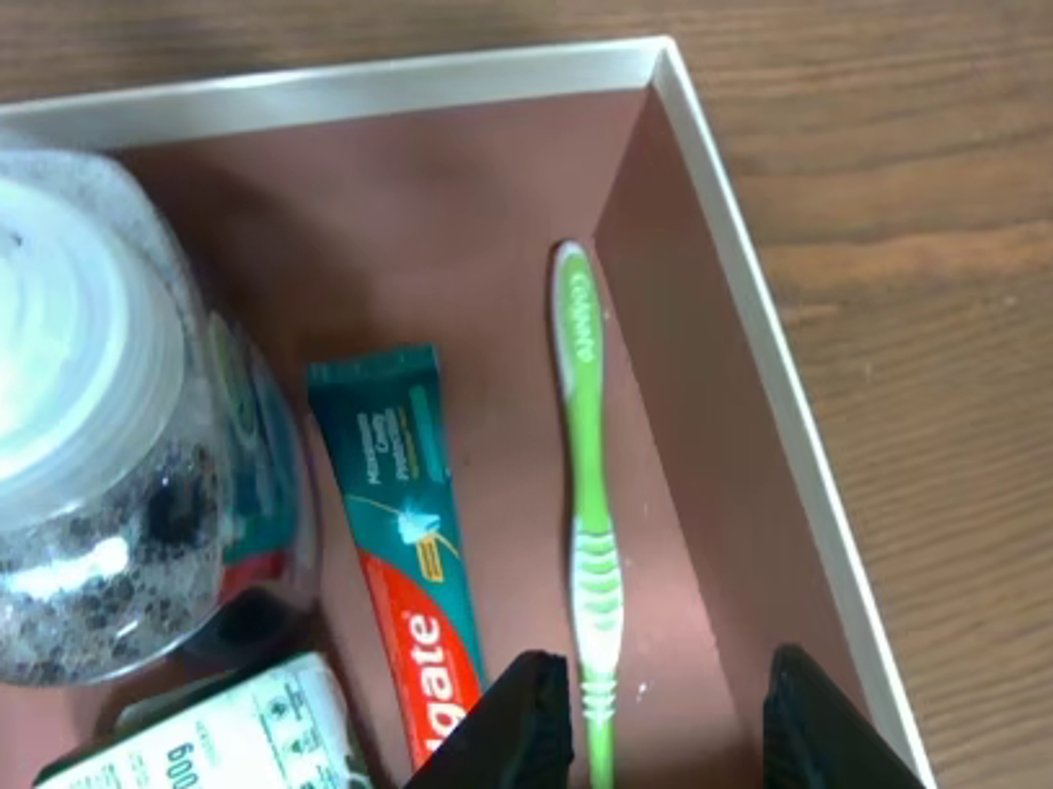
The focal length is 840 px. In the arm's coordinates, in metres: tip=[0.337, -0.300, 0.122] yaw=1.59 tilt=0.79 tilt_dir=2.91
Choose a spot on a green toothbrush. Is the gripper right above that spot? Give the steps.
Green toothbrush: at (578, 314)
Where the gripper would land: (515, 671)
Error right in the image ≈ 0.012 m
Error up in the image ≈ 0.097 m
Image right, in the arm's axes = (cos(yaw), sin(yaw)) = (cos(1.59), sin(1.59)) = (-0.019, 1.000)
Image up, in the arm's axes = (-sin(yaw), cos(yaw)) = (-1.000, -0.019)
Move = error right · image right + error up · image up = 0.012 · (-0.019, 1.000) + 0.097 · (-1.000, -0.019) = (-0.097, 0.010) m
Goal = tip + move = (0.337, -0.300) + (-0.097, 0.010) = (0.240, -0.290) m
Distance to move = √((-0.097)² + 0.010²) = 0.098 m
Lined up (within 0.02 m)? 0.098 ≥ 0.02, so no
